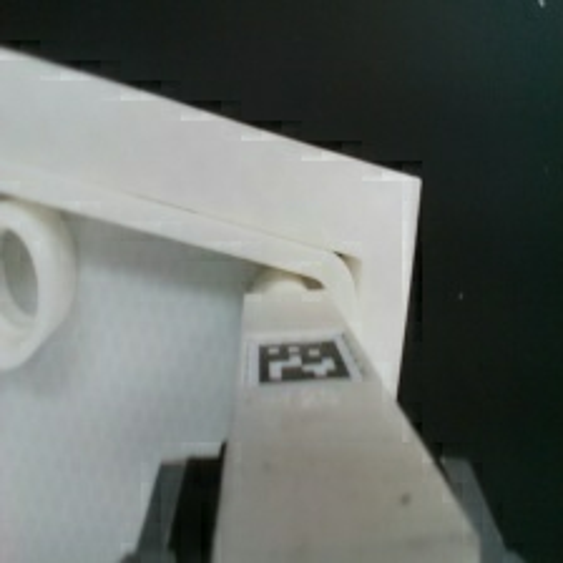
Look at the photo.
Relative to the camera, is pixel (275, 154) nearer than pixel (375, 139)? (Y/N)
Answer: Y.
